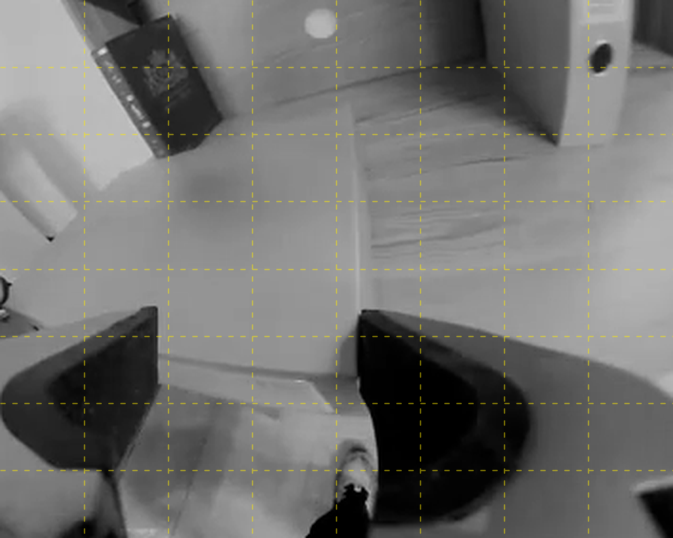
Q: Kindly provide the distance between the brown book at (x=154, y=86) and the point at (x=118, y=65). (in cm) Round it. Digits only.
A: 7
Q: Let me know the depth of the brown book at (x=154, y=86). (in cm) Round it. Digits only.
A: 31
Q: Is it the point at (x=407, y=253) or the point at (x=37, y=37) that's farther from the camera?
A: point at (x=37, y=37)
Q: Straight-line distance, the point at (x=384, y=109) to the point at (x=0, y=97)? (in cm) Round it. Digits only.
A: 113
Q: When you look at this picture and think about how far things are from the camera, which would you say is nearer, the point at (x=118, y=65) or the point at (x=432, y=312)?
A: point at (x=432, y=312)
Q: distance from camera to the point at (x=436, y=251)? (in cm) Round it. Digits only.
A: 21
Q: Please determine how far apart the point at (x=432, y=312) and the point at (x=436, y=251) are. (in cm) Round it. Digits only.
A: 5
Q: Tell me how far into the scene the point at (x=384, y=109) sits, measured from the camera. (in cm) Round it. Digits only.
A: 34
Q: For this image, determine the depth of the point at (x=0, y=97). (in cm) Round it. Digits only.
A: 38
